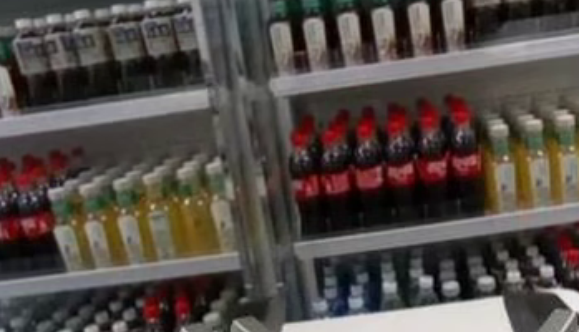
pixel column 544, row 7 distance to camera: 1.085 m
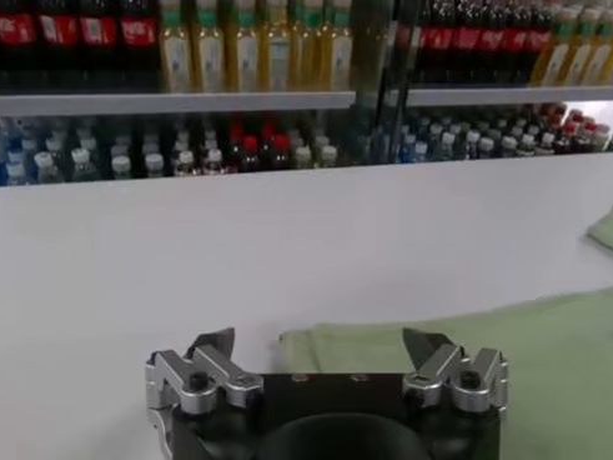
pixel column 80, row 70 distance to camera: 0.808 m
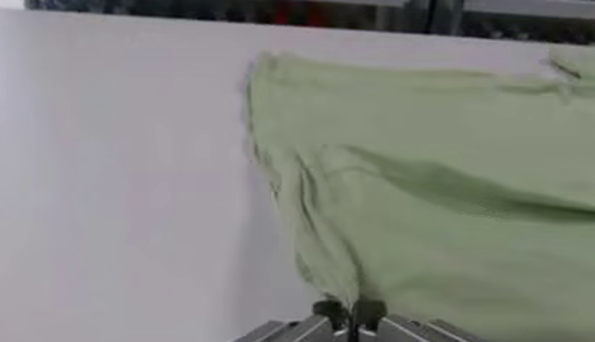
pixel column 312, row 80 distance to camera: 0.440 m
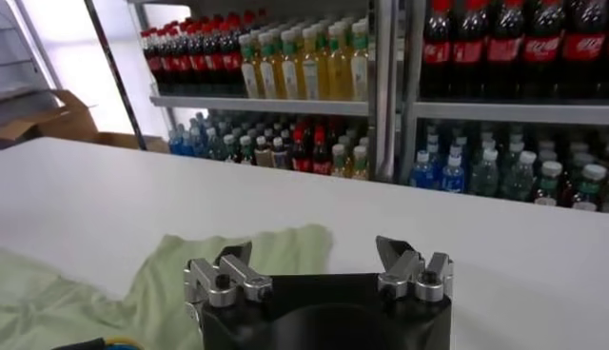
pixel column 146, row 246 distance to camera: 0.325 m
